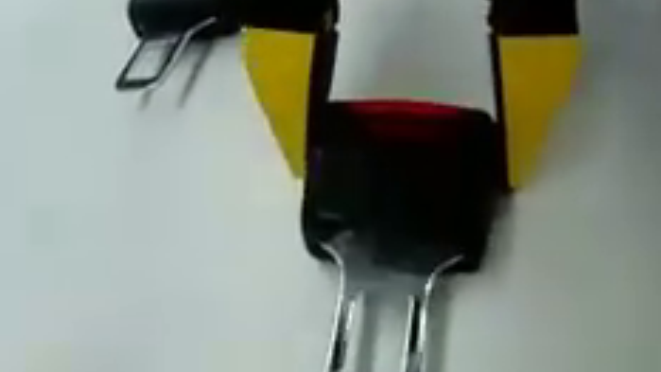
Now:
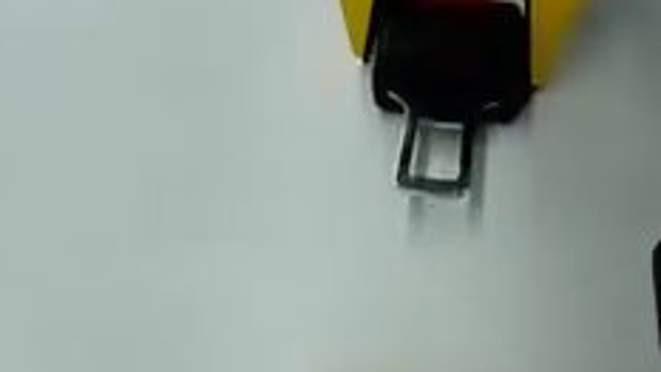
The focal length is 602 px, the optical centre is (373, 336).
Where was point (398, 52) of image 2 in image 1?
moved
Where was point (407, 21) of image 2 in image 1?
moved
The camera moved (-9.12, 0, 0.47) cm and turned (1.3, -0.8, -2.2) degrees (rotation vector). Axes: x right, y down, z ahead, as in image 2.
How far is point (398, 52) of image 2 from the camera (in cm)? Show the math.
Same point in image 1: it moved, so can't triangulate
Depth by eye ≈ 17.6 cm
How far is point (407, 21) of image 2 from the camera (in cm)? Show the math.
Same point in image 1: it moved, so can't triangulate
Depth by eye ≈ 18.0 cm
